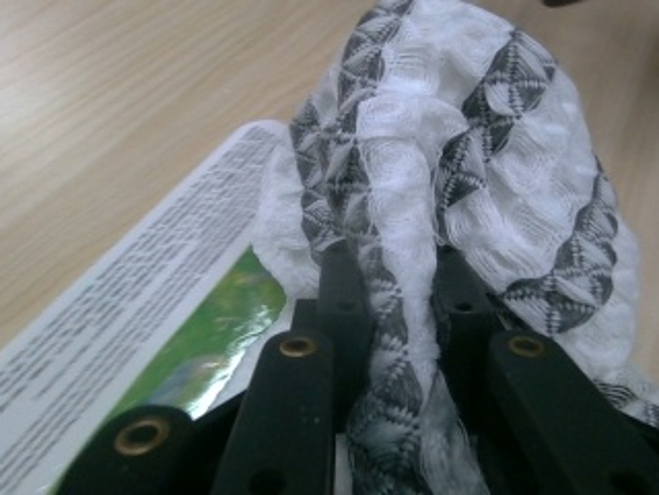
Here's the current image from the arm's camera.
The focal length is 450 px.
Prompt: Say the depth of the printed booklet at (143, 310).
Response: I'd estimate 4.7 in.

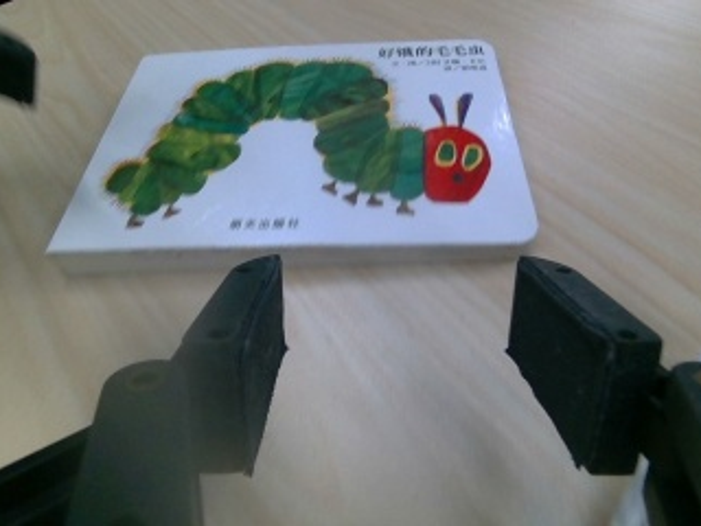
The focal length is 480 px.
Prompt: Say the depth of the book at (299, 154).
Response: I'd estimate 7.6 in.

